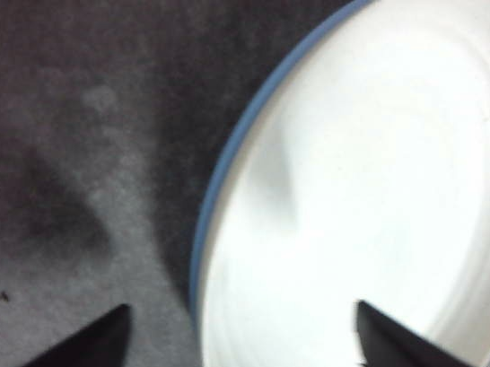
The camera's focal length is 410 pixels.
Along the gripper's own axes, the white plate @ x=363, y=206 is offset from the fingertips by 5.0 cm to the right, 1.3 cm up and 6.0 cm forward.
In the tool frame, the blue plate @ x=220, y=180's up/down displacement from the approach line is 3.8 cm up.
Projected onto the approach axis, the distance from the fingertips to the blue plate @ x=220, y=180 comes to 1.3 cm.
